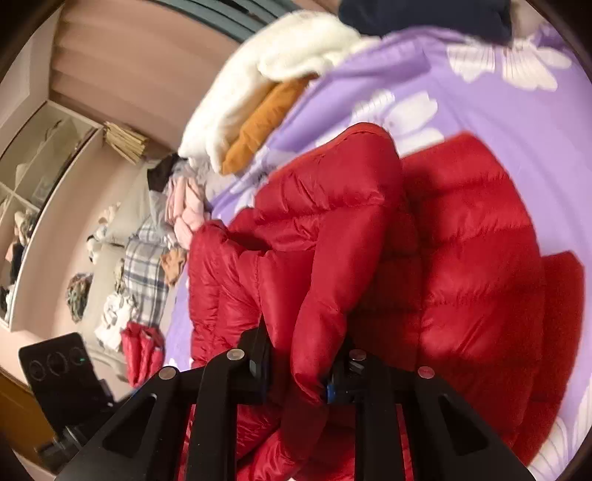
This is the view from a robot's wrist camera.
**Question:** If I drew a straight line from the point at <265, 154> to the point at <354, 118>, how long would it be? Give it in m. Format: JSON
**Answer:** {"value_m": 0.234}

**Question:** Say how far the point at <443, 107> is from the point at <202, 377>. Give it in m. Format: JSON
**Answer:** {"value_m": 0.331}

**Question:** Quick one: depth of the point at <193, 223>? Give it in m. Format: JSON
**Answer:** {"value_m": 0.725}

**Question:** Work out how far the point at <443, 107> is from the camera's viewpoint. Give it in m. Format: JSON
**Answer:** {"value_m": 0.192}

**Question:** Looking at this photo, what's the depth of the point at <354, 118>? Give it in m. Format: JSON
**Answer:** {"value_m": 0.332}

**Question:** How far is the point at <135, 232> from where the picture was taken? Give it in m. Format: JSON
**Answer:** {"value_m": 1.097}

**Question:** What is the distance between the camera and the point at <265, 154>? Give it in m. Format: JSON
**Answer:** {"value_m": 0.491}

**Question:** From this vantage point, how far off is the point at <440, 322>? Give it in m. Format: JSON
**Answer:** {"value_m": 0.106}

